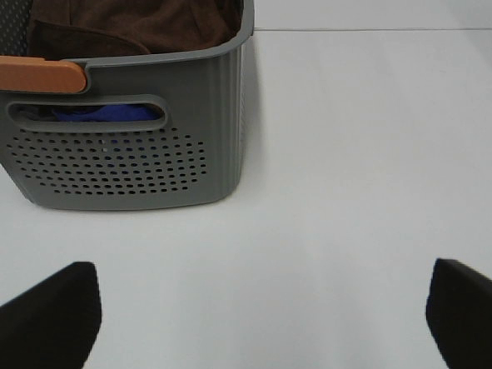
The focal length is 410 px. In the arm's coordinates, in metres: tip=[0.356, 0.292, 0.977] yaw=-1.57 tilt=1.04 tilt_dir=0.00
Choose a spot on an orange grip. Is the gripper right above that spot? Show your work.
Orange grip: pixel (42, 77)
Going straight down, the gripper lands: below the picture
Error right in the picture: about -0.154 m
Error up in the picture: about 0.188 m
Picture right, in the arm's axes = (cos(yaw), sin(yaw)) = (cos(-1.57), sin(-1.57)) = (0.001, -1.000)
Picture up, in the arm's axes = (-sin(yaw), cos(yaw)) = (1.000, 0.001)
Move = error right * picture right + error up * picture up = -0.154 * (0.001, -1.000) + 0.188 * (1.000, 0.001) = (0.188, 0.154) m
Goal = tip + move = (0.356, 0.292) + (0.188, 0.154) = (0.544, 0.446) m
Distance to move = sqrt(0.188^2 + 0.154^2) = 0.243 m
Lined up (within 0.02 m)? 0.243 >= 0.02, so no
